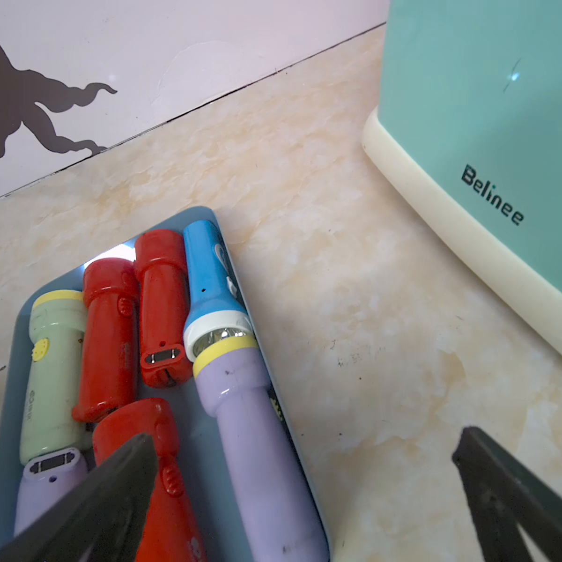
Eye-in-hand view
### Compare the red flashlight located at (170, 541) and the blue tray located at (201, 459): which is nearer the fingertips?
red flashlight

